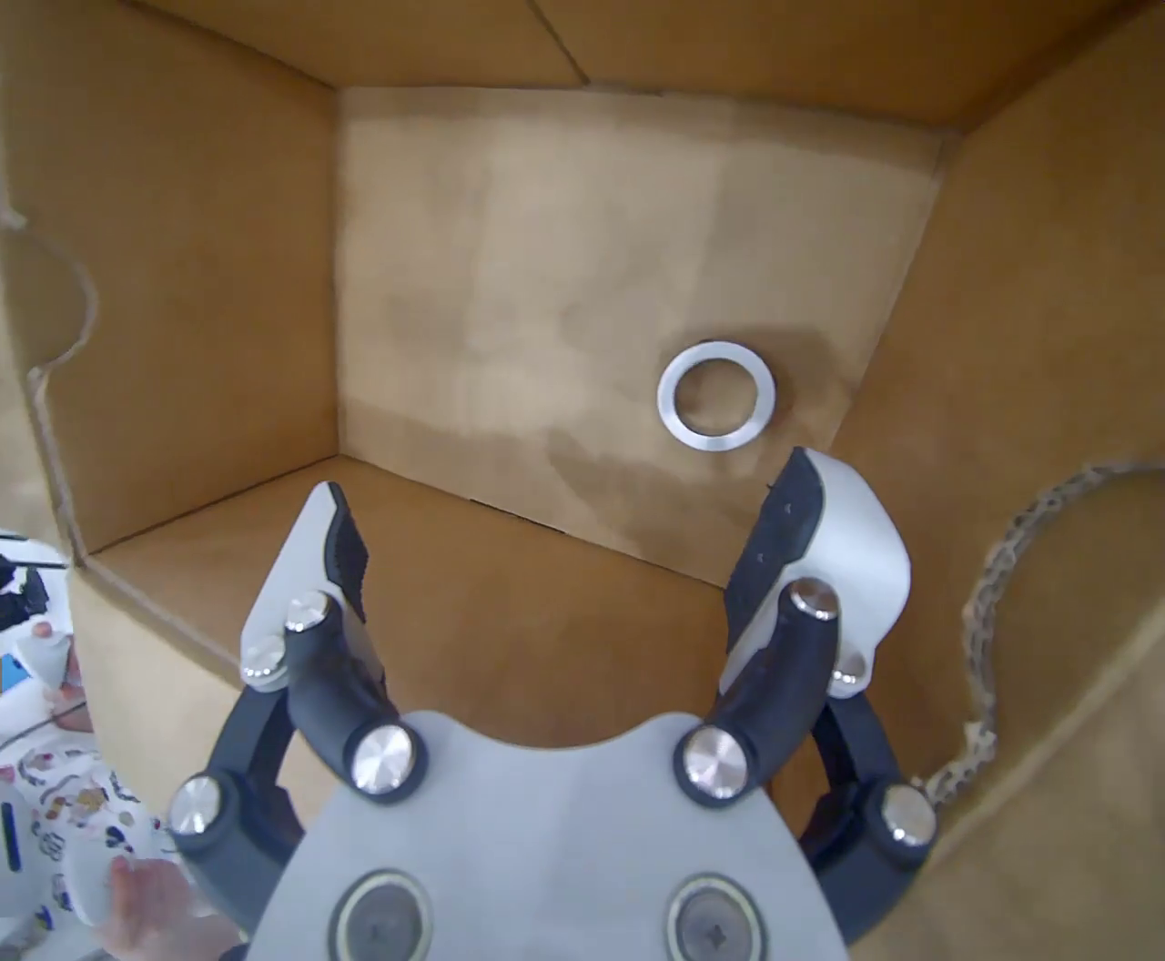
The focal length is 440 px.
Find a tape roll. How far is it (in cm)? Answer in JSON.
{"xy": [730, 351], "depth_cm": 19.1}
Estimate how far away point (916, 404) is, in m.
0.13
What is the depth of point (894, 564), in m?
0.08
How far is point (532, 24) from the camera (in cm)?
13.7
